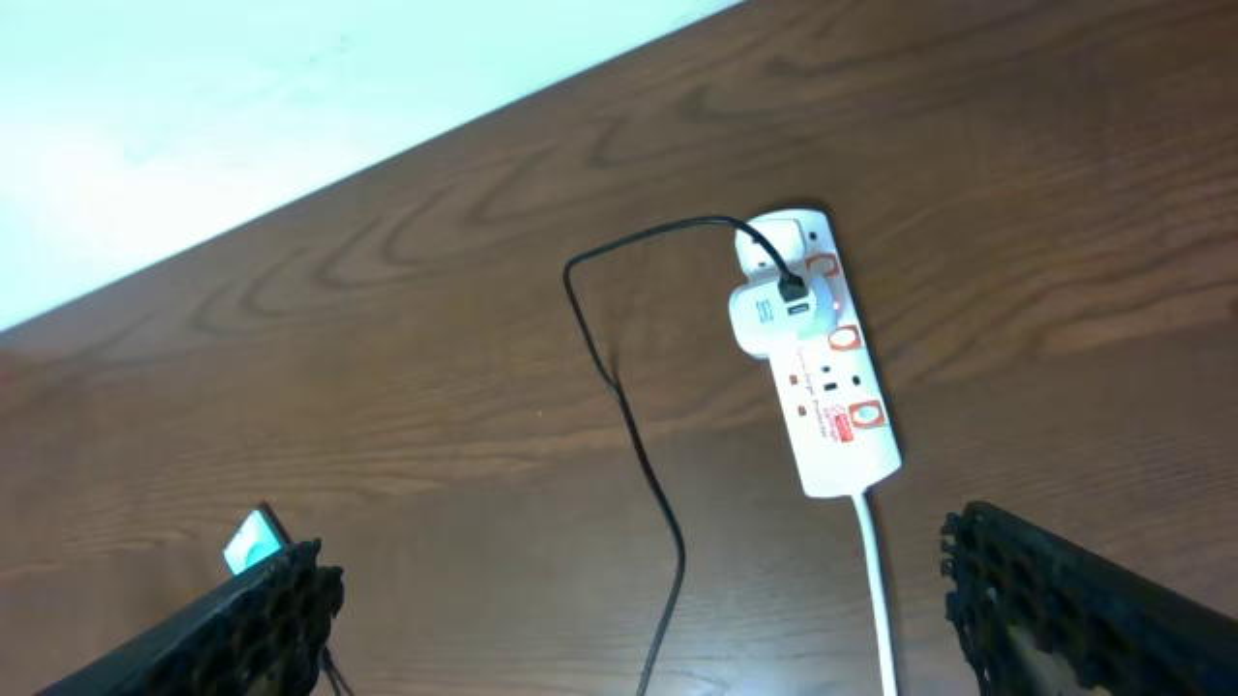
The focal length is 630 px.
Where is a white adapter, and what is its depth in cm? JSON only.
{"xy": [801, 335], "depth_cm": 41.2}
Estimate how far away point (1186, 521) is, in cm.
36.2
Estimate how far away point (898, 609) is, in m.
0.40
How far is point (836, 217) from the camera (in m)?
0.47
